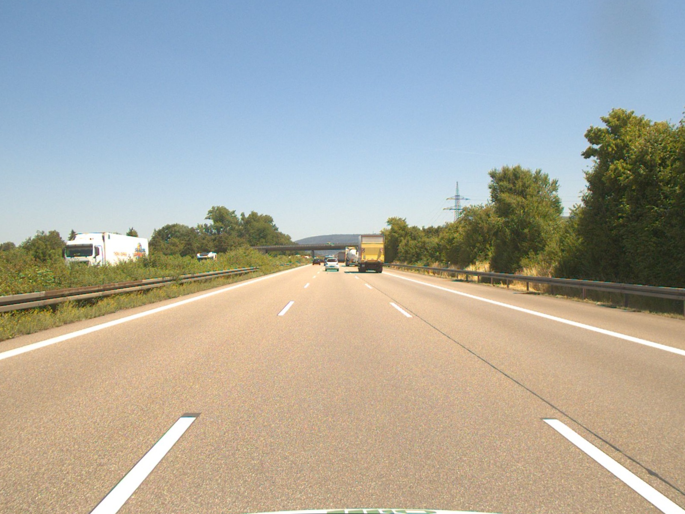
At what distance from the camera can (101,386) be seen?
8239 mm

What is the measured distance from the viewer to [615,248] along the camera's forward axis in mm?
30568

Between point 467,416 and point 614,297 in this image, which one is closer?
point 467,416

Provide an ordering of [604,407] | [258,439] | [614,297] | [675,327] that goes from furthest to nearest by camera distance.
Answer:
1. [614,297]
2. [675,327]
3. [604,407]
4. [258,439]

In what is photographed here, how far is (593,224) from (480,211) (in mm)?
31241

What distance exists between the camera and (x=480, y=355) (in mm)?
11055

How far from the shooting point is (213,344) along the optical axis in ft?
40.1

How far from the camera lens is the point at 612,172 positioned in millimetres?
30143

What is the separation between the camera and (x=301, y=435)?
5.96 meters

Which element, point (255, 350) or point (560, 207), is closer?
point (255, 350)

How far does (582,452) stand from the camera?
5.61m

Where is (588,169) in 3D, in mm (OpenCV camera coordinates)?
(12064, -4077, 33808)

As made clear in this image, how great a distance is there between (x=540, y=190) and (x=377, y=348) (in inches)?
1564

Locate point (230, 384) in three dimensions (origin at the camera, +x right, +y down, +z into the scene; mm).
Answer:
(-1363, 1484, 8458)

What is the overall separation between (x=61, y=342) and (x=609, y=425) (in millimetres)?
9548

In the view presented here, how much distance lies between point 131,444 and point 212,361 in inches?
180

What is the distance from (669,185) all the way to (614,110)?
21.3 feet

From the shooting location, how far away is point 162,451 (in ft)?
18.1

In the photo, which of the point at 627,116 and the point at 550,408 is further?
the point at 627,116

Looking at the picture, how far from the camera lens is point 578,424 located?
255 inches

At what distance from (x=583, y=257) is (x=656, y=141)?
24.4 ft

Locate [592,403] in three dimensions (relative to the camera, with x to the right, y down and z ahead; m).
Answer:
(2.69, 1.50, 7.44)

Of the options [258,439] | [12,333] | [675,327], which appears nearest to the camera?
[258,439]
